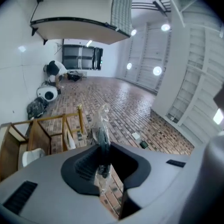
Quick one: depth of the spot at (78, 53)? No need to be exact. 3.43 m
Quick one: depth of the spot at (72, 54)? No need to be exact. 3.27 m
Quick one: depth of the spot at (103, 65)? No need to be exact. 4.78 m
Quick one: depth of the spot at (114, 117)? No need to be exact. 1.09 m
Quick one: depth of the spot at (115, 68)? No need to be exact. 5.39 m
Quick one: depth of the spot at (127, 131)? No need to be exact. 0.90 m
